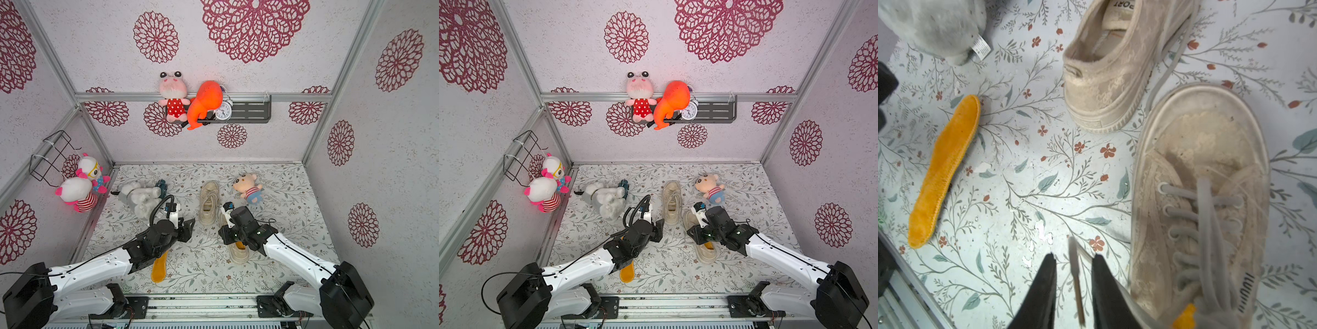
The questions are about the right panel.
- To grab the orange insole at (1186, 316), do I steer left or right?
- The orange insole at (1186, 316)? right.
